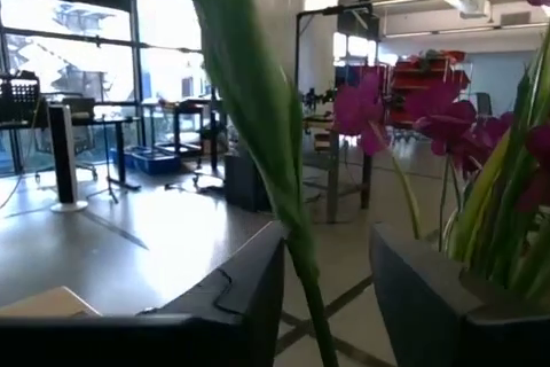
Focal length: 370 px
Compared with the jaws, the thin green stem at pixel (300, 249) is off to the left.
